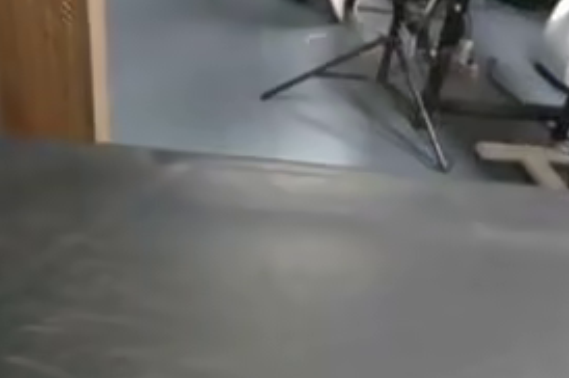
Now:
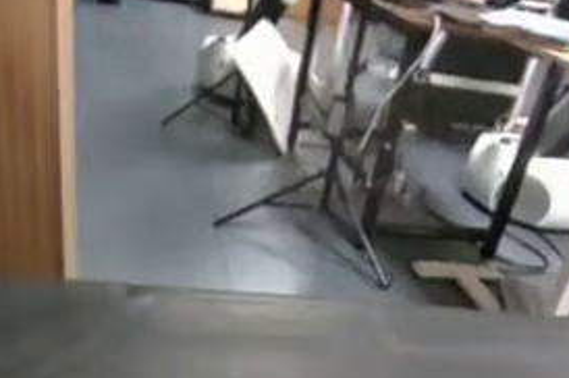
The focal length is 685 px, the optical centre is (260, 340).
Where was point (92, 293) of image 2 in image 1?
[116, 158]
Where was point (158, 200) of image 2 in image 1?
[203, 69]
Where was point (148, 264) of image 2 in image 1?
[192, 139]
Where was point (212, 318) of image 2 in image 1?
[261, 190]
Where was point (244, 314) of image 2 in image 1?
[299, 186]
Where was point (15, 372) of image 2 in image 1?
[16, 251]
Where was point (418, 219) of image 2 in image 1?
[484, 94]
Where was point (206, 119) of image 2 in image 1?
out of view
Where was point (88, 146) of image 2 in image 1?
[129, 8]
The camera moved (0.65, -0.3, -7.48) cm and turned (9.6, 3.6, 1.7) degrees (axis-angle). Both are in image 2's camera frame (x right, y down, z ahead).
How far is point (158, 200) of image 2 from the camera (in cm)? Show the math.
Match in image 1: (203, 69)
Lens distortion: small
With the camera's turn undone = (203, 69) rotated by (-9.6, -3.6, -1.7) degrees = (157, 195)
Disparity in y = 195 - 200 = -5 px, too small to triangulate
Estimated depth ≈ 246.6 cm
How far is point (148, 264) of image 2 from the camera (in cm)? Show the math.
Match in image 1: (192, 139)
Lens distortion: small
With the camera's turn undone = (192, 139) rotated by (-9.6, -3.6, -1.7) degrees = (147, 260)
Disparity in y = 260 - 264 = -4 px, too small to triangulate
Estimated depth ≈ 208.6 cm
